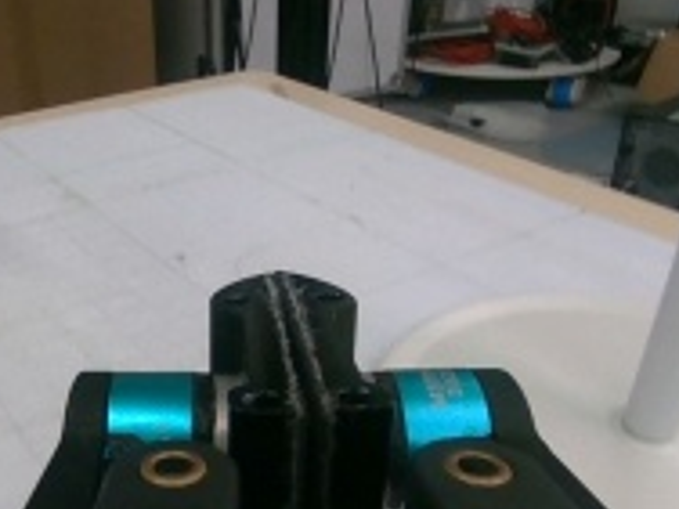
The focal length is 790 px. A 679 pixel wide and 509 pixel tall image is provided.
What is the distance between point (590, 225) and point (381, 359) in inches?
8.10

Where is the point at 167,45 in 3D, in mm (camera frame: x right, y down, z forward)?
(-546, -663, 2484)

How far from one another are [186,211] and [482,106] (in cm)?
260.0

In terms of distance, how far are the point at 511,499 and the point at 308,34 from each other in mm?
1591

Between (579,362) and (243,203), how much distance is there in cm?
25.1

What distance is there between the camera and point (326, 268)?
448 mm

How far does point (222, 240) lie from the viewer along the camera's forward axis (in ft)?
1.557

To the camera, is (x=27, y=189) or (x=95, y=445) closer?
(x=95, y=445)

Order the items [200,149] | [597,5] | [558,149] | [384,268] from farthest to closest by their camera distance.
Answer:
[597,5]
[558,149]
[200,149]
[384,268]

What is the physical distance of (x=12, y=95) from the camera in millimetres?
1930

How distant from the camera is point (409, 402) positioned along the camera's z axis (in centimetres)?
8.0

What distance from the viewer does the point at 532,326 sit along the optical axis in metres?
0.379

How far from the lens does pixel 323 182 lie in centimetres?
56.6

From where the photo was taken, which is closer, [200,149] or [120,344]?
[120,344]

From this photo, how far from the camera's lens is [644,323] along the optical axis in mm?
386

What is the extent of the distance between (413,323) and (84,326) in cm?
16.4

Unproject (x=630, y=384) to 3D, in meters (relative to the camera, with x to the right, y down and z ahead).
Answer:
(0.116, 0.054, 0.341)

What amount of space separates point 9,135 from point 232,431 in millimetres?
643

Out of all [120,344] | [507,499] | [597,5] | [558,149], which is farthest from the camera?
[597,5]

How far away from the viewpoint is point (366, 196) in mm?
545

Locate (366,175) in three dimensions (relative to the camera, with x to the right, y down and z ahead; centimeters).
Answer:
(1.7, -5.6, 58.3)

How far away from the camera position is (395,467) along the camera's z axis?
0.254ft
